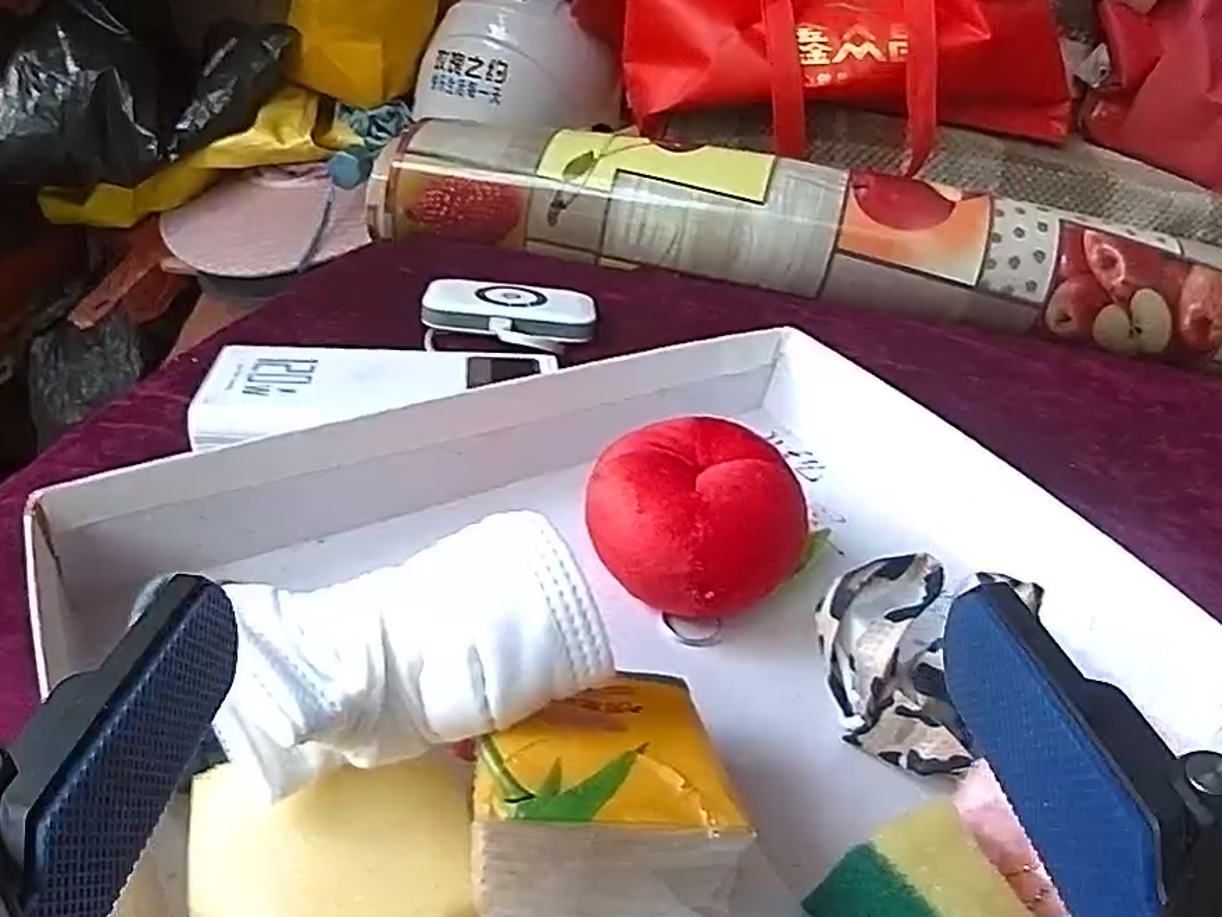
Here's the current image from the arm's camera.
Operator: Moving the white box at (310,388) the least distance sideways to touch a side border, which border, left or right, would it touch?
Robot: left
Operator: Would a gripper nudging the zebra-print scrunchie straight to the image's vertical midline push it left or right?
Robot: left
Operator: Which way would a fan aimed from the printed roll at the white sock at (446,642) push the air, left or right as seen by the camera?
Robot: left
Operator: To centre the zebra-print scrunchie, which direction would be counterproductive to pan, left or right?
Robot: left
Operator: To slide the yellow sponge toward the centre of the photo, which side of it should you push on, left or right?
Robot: left
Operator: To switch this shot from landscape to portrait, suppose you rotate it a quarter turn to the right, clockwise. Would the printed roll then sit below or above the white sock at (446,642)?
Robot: below
